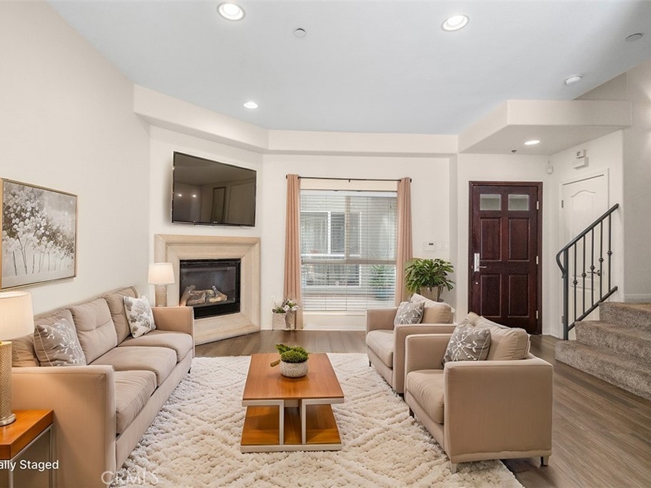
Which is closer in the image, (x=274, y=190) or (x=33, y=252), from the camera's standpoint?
(x=33, y=252)

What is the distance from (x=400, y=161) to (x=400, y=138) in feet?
1.30

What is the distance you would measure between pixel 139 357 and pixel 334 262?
141 inches

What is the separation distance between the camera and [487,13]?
2.71 meters

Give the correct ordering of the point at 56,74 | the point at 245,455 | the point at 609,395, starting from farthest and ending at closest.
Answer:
the point at 609,395, the point at 56,74, the point at 245,455

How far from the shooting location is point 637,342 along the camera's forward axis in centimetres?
366

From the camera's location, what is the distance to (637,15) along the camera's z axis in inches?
108

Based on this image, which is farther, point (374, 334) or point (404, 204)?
point (404, 204)

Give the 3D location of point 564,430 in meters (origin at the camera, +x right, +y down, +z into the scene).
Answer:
(1.77, 1.38, 2.72)

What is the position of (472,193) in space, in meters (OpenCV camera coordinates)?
(2.30, -0.79, 5.74)

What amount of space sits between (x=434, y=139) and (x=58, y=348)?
5404 mm

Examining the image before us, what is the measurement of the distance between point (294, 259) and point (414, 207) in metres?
2.14

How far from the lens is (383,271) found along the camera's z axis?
6035mm

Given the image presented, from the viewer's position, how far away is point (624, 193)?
14.8 ft

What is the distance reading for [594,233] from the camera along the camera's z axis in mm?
4958

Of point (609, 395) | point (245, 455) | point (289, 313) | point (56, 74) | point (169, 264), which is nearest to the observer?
point (245, 455)

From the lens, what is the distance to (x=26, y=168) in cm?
255

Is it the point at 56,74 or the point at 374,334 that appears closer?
the point at 56,74

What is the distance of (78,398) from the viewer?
1940mm

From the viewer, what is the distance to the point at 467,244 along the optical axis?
571cm

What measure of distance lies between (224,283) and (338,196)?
227cm

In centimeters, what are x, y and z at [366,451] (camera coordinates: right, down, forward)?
(27, 137, 240)

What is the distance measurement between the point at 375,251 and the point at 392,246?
0.96 feet
